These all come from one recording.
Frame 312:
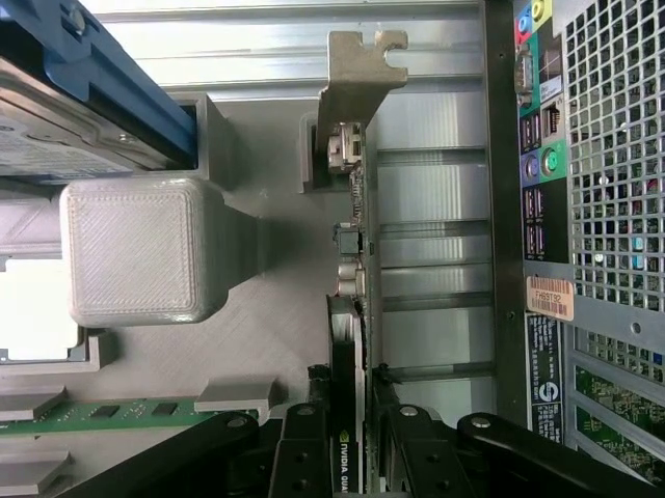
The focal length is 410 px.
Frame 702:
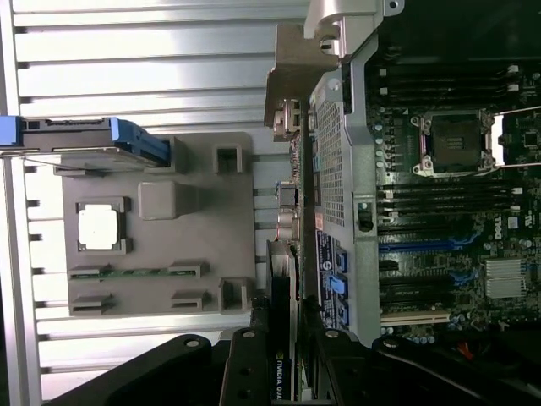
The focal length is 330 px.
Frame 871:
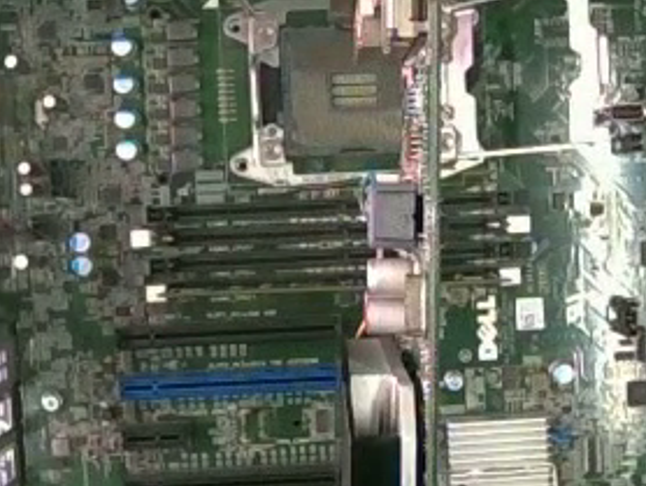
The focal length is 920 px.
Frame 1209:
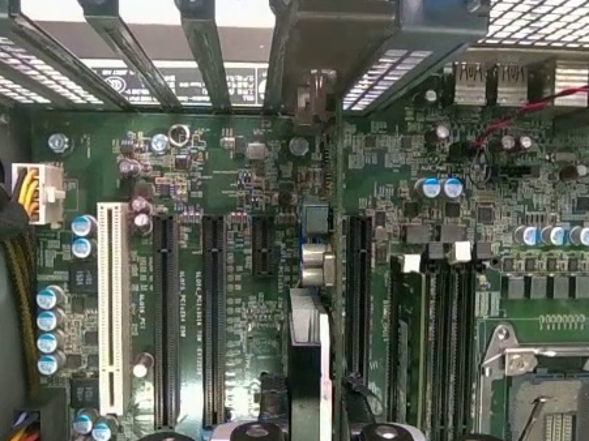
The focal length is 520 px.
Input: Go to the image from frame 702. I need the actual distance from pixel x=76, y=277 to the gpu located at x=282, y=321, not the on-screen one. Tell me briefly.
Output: It's about 31.0 centimetres.
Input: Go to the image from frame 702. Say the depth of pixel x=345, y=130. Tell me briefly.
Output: Looks like 23.9 centimetres.
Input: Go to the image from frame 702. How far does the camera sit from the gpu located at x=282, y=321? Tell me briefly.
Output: 13.8 centimetres, roughly.
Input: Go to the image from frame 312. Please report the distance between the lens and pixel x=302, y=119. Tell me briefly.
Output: Roughly 17.7 centimetres.
